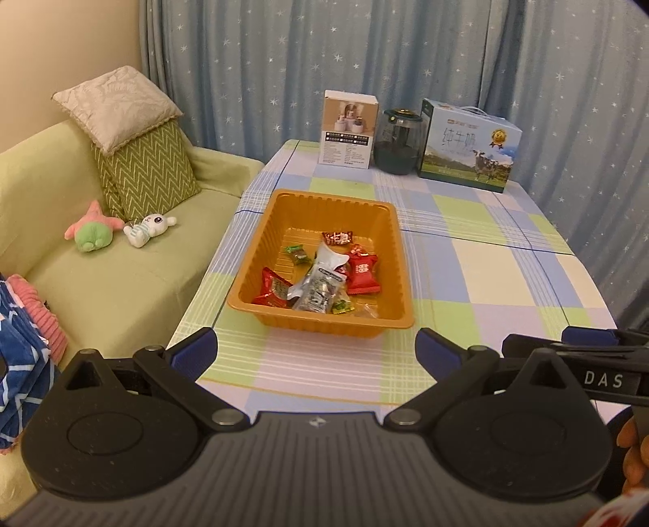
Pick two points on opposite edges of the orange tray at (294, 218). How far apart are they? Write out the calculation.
Real span ≈ 21.5 cm
Opposite edges: (245, 253), (407, 273)
Apparent span = √((407 − 245)² + (273 − 253)²) = 163 px
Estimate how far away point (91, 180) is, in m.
0.93
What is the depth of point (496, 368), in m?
0.08
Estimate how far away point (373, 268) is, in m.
0.44
